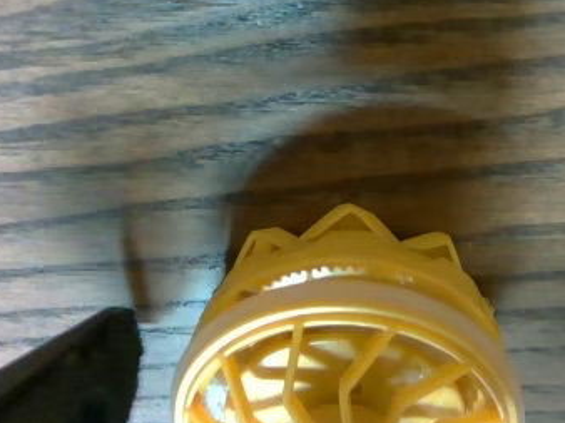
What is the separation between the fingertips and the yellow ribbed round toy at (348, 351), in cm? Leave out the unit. 2.5
